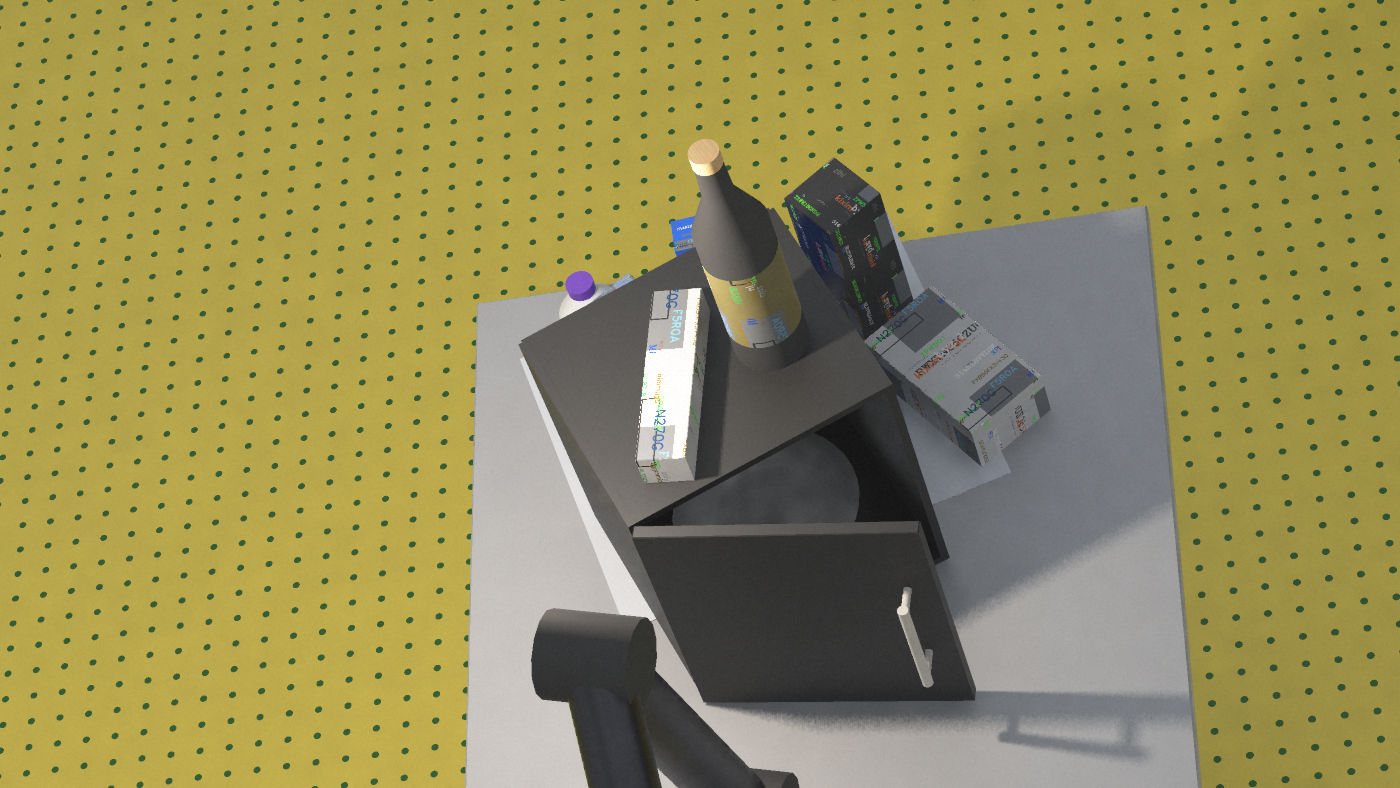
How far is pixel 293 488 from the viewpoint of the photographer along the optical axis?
5.37 metres

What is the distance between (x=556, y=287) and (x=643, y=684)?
188.2 centimetres

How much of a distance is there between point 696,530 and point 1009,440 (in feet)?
1.60

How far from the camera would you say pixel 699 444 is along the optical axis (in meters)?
4.08

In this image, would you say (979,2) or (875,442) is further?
(979,2)

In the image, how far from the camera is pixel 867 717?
423.1cm

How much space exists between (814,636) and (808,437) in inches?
12.98

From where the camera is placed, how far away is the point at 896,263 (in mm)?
4441

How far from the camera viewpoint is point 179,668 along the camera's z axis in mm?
5246

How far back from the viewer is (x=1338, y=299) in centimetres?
517.1

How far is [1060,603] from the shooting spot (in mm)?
4256

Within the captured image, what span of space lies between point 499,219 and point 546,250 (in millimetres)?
90

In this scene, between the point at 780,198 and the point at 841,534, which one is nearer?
the point at 841,534

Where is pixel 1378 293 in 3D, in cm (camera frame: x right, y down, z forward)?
(82.9, -12.3, 516.3)

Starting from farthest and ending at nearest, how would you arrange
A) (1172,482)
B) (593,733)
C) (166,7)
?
(166,7) → (1172,482) → (593,733)

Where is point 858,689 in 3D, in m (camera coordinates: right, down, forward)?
(0.158, 0.295, 4.218)

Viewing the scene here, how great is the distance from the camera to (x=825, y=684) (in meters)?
4.22
